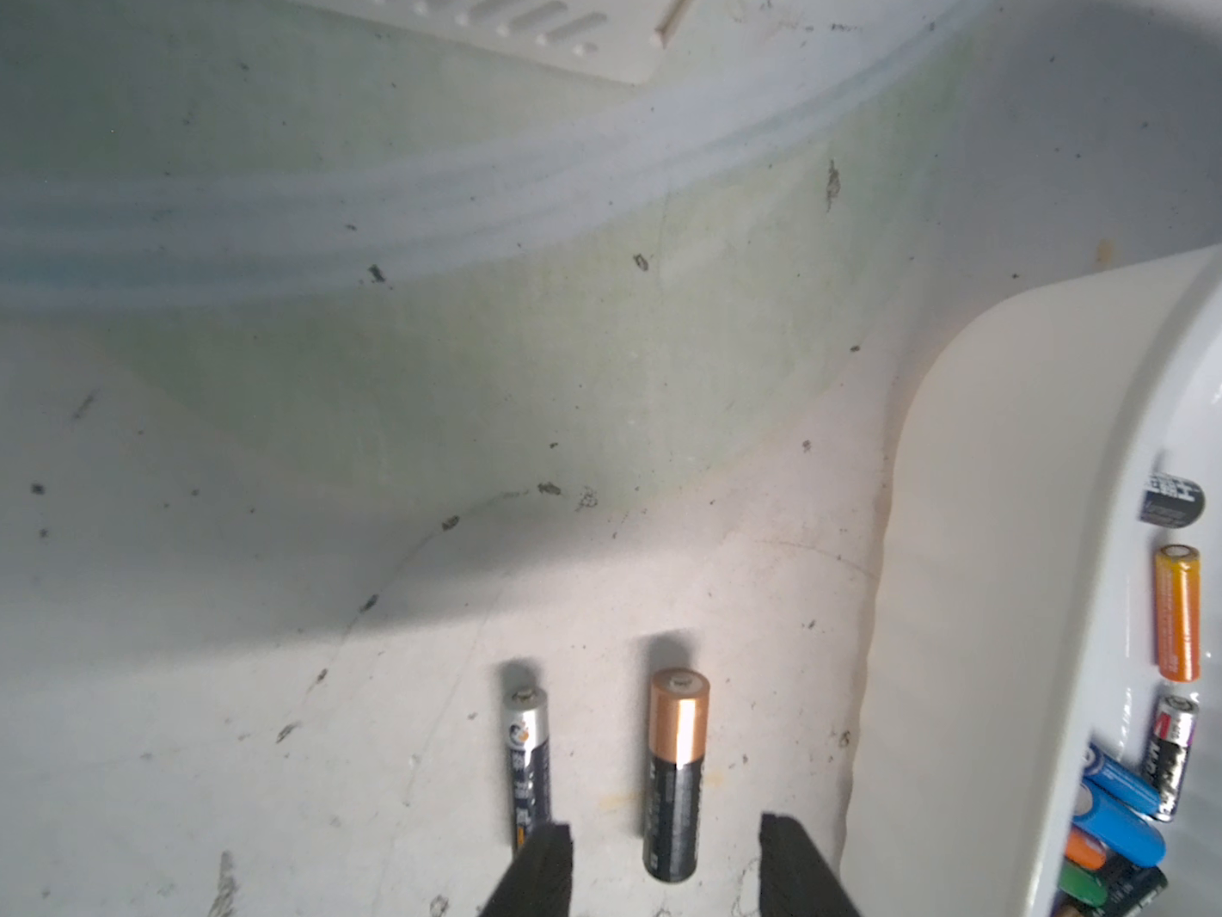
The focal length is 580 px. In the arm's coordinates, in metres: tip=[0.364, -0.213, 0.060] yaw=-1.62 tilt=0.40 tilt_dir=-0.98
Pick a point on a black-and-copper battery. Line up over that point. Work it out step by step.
Black-and-copper battery: pixel (679, 691)
Where the gripper would land: (603, 678)
Gap right in the image ~ 0.016 m
Gap up in the image ~ -0.001 m
Image right, in the arm's axes = (cos(yaw), sin(yaw)) = (cos(-1.62), sin(-1.62)) = (-0.049, -0.999)
Image up, in the arm's axes = (-sin(yaw), cos(yaw)) = (0.999, -0.049)
Move = gap right * image right + gap up * image up = 0.016 * (-0.049, -0.999) + (-0.001) * (0.999, -0.049) = (-0.002, -0.016) m
Target = tip + move = (0.364, -0.213) + (-0.002, -0.016) = (0.362, -0.229) m
Distance to move = sqrt((-0.002)**2 + (-0.016)**2) = 0.016 m
Lined up before the move (within 0.02 m)? 0.016 < 0.02, so yes
